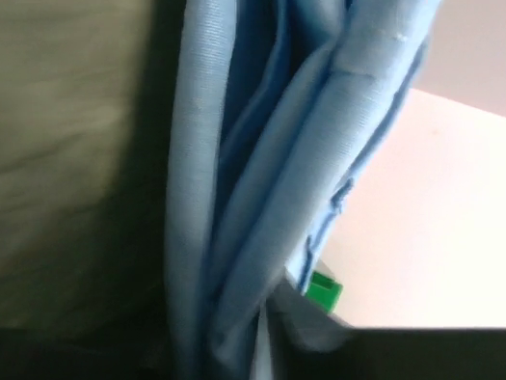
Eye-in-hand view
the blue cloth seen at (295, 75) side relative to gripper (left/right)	right
